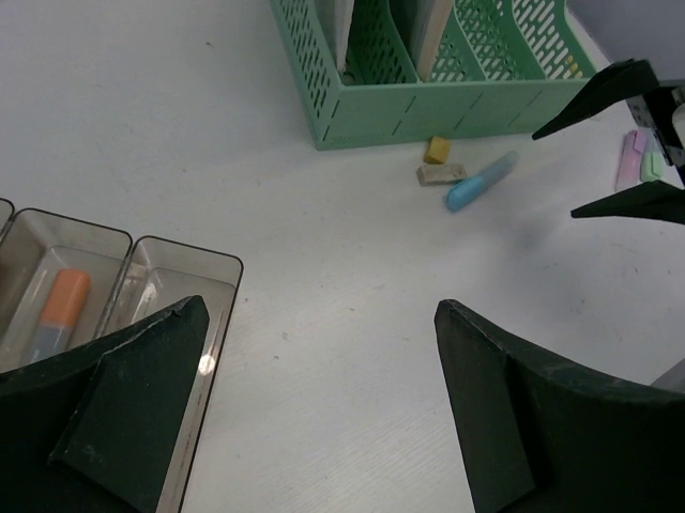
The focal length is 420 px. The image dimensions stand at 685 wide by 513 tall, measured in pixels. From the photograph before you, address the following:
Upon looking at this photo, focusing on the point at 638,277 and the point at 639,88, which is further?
the point at 638,277

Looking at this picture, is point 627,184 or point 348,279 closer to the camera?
point 348,279

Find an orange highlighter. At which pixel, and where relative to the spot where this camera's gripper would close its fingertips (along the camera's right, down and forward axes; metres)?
(64, 305), offset (-0.192, 0.016, 0.155)

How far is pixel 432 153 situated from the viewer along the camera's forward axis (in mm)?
464

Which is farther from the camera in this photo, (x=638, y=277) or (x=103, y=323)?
(x=638, y=277)

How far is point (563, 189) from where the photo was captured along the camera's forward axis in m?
0.514

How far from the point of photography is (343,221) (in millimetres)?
416

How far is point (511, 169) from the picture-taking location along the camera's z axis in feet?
1.624

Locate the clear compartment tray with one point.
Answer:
(171,278)

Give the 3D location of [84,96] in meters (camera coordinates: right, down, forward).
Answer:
(-0.237, -0.155, 0.393)

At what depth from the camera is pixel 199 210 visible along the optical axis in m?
0.382

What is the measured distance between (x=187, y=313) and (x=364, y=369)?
256 mm

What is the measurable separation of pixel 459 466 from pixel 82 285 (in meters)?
0.338

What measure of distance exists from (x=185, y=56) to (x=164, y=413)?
1.413 feet

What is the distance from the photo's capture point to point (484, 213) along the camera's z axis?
1.531 ft

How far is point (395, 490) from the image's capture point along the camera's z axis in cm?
33.6

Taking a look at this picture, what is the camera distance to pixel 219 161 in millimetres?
405

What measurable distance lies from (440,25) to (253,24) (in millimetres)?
241

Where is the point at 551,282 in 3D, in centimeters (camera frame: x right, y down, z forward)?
(23.7, 2.4, 45.5)
